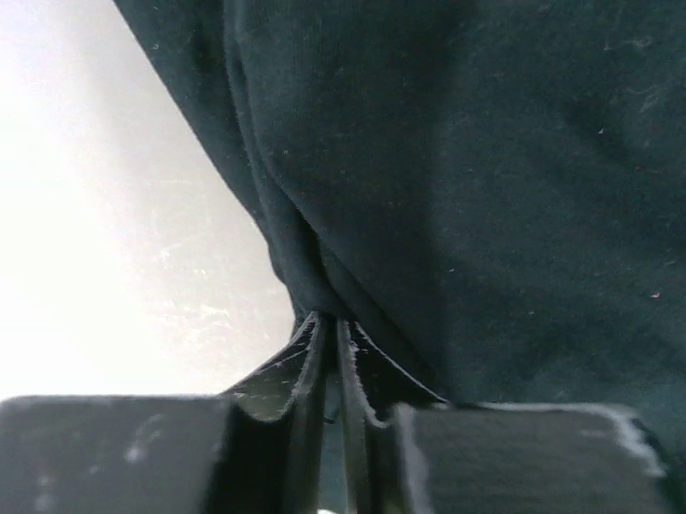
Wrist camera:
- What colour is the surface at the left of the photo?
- White or off-white
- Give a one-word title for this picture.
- Fabric
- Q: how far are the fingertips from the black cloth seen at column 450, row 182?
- roughly 6.3 cm
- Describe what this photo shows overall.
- A dark piece of fabric with folds and bits of lint lies across a pale, bright surface. At the bottom, the two dark jaws of a gripper reach in, with their tips at a fold in the fabric.
